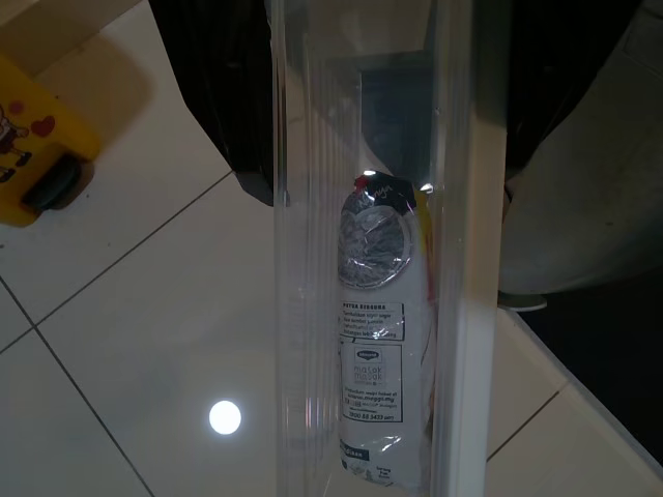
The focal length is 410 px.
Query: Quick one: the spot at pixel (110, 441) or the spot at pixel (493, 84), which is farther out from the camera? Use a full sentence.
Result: Of the two, the spot at pixel (493, 84) and the spot at pixel (110, 441), the farther is the spot at pixel (110, 441).
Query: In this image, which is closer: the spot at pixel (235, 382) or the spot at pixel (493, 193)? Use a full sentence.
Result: Comparing how far the spot at pixel (235, 382) and the spot at pixel (493, 193) are from the camera, the nearer is the spot at pixel (493, 193).
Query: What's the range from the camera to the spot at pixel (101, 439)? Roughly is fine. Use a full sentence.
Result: Judging by eye, the spot at pixel (101, 439) is 560 millimetres from the camera.
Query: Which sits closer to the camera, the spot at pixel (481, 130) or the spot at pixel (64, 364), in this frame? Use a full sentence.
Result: Of the spot at pixel (481, 130) and the spot at pixel (64, 364), the camera is closer to the spot at pixel (481, 130).
